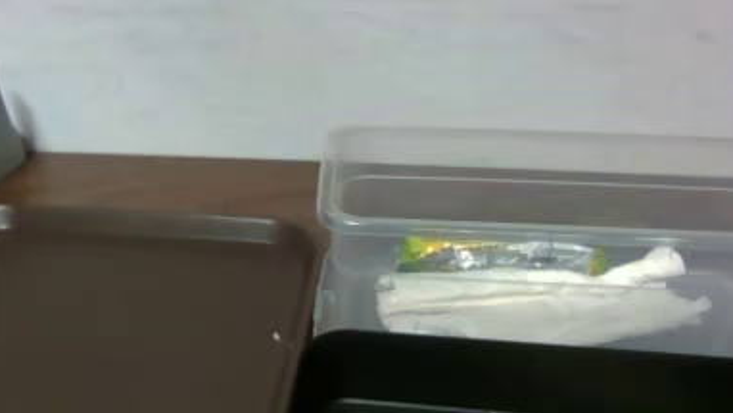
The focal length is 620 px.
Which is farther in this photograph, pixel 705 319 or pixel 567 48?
pixel 567 48

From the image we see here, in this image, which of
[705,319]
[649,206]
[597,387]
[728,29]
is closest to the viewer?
[597,387]

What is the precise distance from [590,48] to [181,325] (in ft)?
1.41

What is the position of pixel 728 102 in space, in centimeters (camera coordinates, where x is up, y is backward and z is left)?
(9.4, -60.0, -33.1)

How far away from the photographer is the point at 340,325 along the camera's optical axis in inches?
14.66

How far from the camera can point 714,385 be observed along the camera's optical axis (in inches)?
12.49

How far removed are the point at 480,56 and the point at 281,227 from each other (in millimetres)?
251

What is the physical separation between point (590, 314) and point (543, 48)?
28.2 cm

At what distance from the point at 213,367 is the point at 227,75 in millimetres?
333

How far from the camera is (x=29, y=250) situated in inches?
17.60

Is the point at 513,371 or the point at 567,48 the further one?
the point at 567,48

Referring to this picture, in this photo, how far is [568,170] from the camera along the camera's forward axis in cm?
44.8

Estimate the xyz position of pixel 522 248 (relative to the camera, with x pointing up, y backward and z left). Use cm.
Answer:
(-2.8, -41.1, -10.0)

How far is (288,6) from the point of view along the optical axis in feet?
1.85

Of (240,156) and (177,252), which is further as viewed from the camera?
(240,156)

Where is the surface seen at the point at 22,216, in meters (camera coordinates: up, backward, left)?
(-0.007, -0.479, 0.276)

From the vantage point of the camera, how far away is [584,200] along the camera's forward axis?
45.3 centimetres

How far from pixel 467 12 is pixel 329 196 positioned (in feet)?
1.06

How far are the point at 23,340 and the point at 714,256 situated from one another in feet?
1.37

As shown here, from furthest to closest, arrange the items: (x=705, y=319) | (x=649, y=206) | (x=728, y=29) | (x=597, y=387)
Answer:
(x=728, y=29)
(x=649, y=206)
(x=705, y=319)
(x=597, y=387)

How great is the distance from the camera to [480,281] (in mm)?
395

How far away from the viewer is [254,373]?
13.39 inches

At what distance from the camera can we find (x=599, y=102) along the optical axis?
23.67 inches
